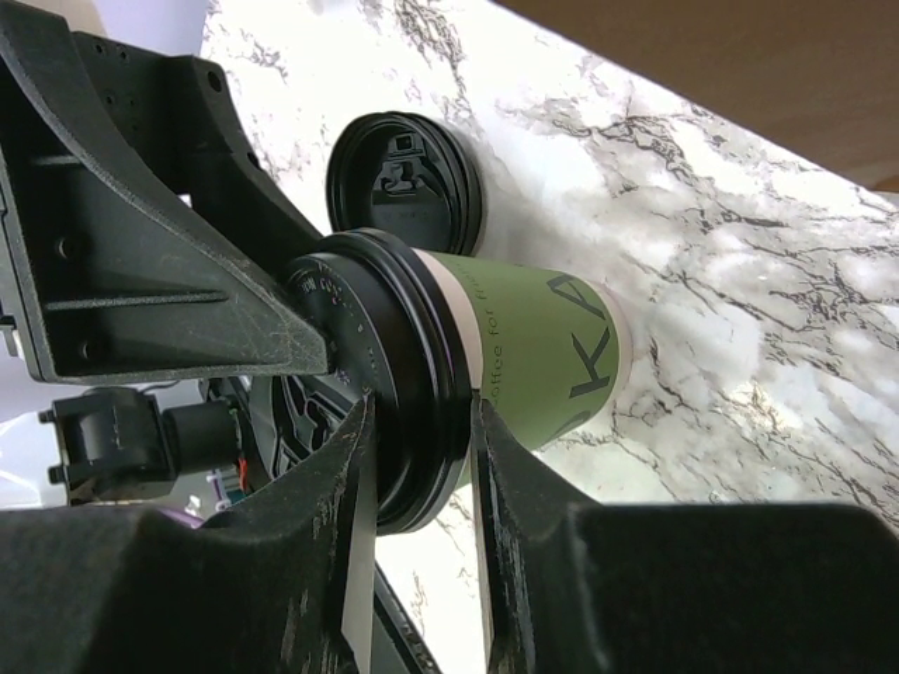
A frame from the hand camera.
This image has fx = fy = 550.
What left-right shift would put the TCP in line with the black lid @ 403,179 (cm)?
left: 1.8
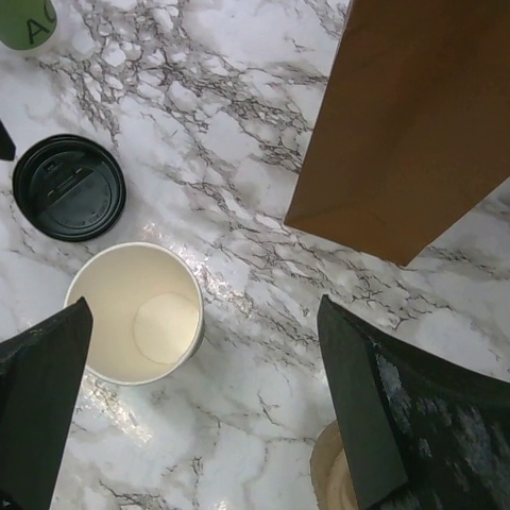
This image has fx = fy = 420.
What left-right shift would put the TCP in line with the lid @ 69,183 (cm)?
left: 12.8
